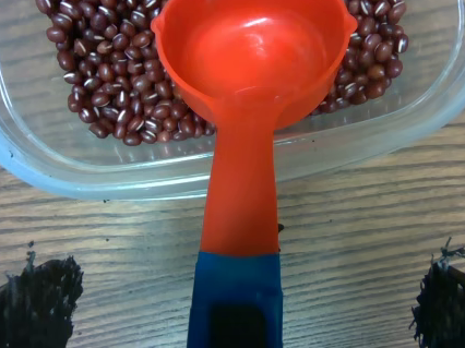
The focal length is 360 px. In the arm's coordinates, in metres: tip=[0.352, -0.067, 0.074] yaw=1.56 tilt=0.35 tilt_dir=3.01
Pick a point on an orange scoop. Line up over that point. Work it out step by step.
Orange scoop: pixel (254, 24)
Going straight down, the gripper lands at: (252, 279)
Offset right in the image ~ 0.002 m
Offset up in the image ~ 0.078 m
Image right, in the arm's axes = (cos(yaw), sin(yaw)) = (cos(1.56), sin(1.56)) = (0.011, 1.000)
Image up, in the arm's axes = (-sin(yaw), cos(yaw)) = (-1.000, 0.011)
Move = offset right * image right + offset up * image up = 0.002 * (0.011, 1.000) + 0.078 * (-1.000, 0.011) = (-0.078, 0.003) m
Target = tip + move = (0.352, -0.067) + (-0.078, 0.003) = (0.274, -0.064) m
Distance to move = sqrt((-0.078)**2 + 0.003**2) = 0.078 m
Lined up already (within 0.02 m)? 0.078 >= 0.02, so no
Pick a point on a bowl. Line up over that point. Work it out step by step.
Bowl: pixel (117, 178)
Going straight down, the gripper lands at: (252, 279)
Offset right in the image ~ -0.039 m
Offset up in the image ~ 0.026 m
Image right, in the arm's axes = (cos(yaw), sin(yaw)) = (cos(1.56), sin(1.56)) = (0.011, 1.000)
Image up, in the arm's axes = (-sin(yaw), cos(yaw)) = (-1.000, 0.011)
Move = offset right * image right + offset up * image up = -0.039 * (0.011, 1.000) + 0.026 * (-1.000, 0.011) = (-0.026, -0.039) m
Target = tip + move = (0.352, -0.067) + (-0.026, -0.039) = (0.326, -0.106) m
Distance to move = sqrt((-0.026)**2 + (-0.039)**2) = 0.047 m
Lined up already (within 0.02 m)? 0.047 >= 0.02, so no
